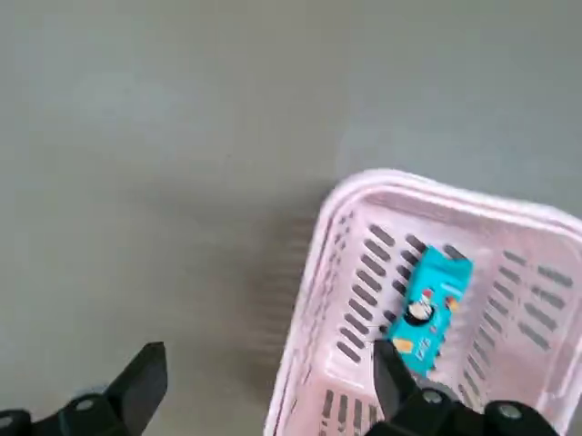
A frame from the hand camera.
lateral correction for the teal snack pack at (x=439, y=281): right
Aim at the pink basket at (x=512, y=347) image vertical direction: down
